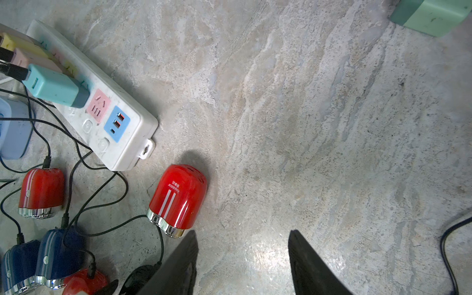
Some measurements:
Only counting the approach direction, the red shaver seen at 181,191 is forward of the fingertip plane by 7.4 cm.
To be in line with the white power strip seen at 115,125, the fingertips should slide 16.0 cm left.
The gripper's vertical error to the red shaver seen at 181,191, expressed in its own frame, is 3.1 cm down.
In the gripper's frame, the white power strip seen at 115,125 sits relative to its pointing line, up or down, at 1.5 cm up.
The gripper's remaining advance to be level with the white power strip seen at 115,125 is 13.5 cm.
